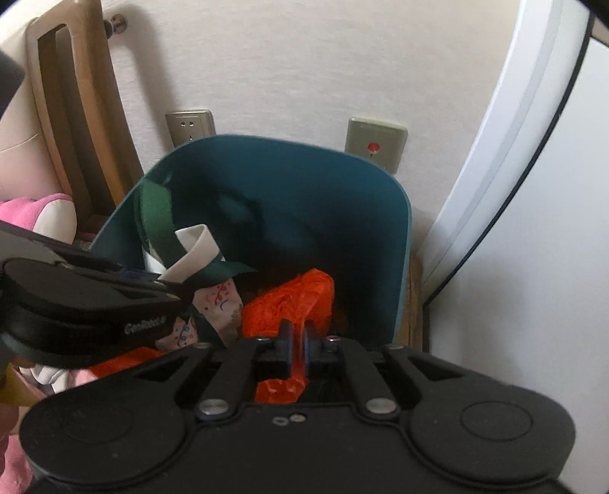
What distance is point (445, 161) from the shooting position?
371 mm

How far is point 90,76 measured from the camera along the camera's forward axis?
22.7 cm

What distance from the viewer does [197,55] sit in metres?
0.291

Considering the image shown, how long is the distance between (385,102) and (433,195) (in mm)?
187

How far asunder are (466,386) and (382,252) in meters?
0.190

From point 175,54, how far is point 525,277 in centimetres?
54.9

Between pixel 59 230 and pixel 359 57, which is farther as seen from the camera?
pixel 59 230

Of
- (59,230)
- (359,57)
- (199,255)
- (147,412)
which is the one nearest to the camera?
(147,412)

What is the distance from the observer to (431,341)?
1.721 feet

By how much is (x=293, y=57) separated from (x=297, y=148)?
0.531 ft

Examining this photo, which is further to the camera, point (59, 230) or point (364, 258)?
point (59, 230)

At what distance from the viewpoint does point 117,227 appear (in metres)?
0.195

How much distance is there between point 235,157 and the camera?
0.867ft

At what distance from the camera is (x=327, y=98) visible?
1.088ft

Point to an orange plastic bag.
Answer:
(289,304)

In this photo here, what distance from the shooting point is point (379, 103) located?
0.323 metres

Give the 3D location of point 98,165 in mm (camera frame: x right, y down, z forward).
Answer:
(-369, -177, 404)

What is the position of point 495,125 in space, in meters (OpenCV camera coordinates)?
(0.264, -0.178, 0.271)
